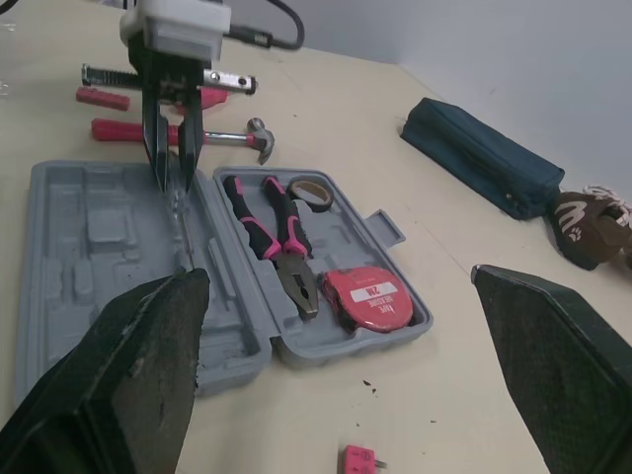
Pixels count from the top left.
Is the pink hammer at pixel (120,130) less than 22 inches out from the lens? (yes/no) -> Yes
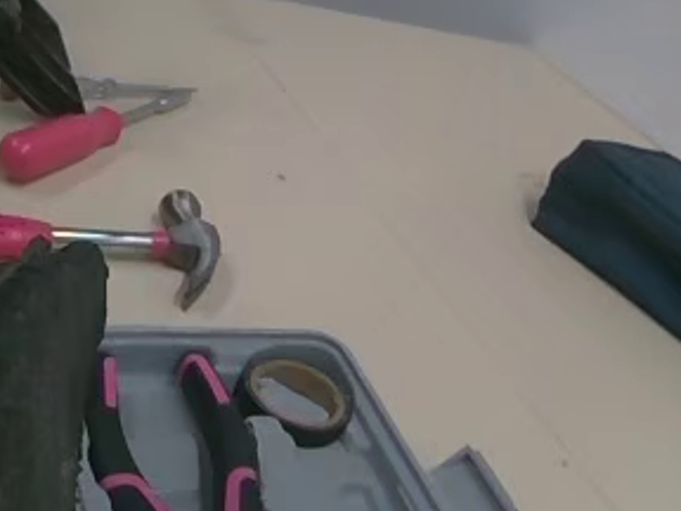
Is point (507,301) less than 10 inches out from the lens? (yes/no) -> No
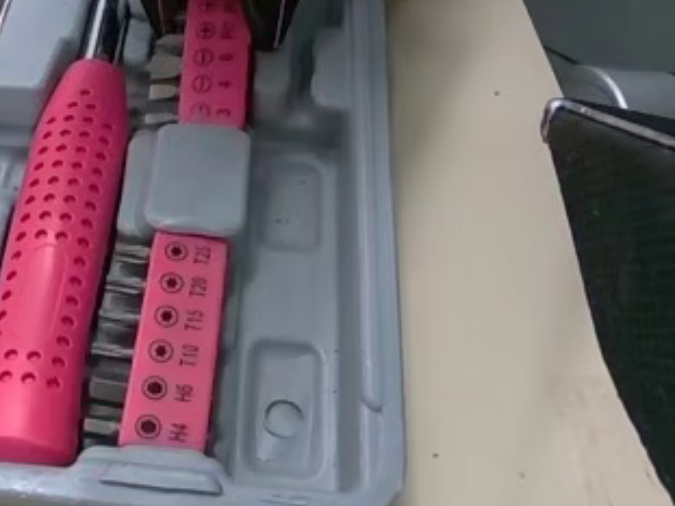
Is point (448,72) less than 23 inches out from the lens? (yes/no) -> Yes
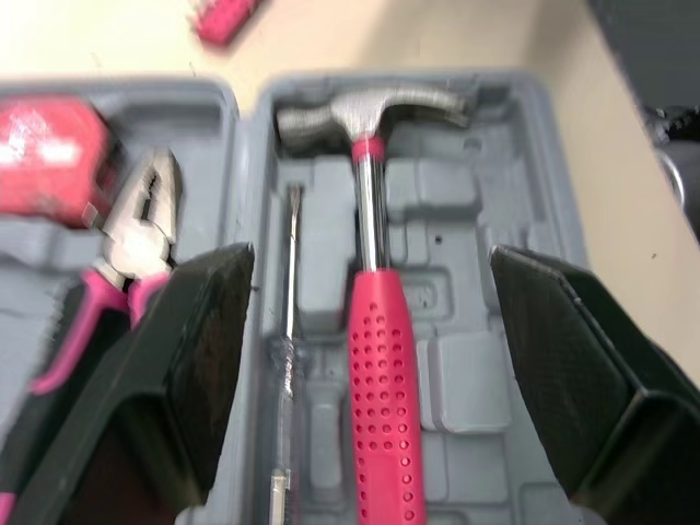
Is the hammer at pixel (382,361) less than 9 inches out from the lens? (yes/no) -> Yes
